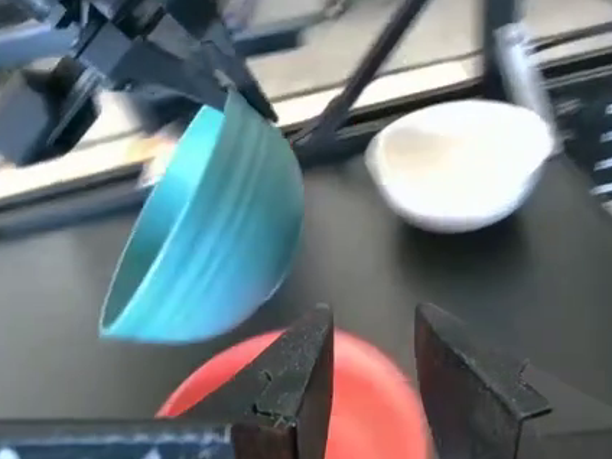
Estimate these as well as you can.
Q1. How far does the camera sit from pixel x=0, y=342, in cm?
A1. 45.4 cm

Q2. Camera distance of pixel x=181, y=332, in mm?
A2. 231 mm

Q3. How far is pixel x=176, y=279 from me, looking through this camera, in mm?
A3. 211 mm

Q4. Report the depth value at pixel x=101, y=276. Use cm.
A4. 49.7 cm

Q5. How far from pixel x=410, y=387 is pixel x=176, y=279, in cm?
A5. 19.3 cm

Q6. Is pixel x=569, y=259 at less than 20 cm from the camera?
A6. Nope

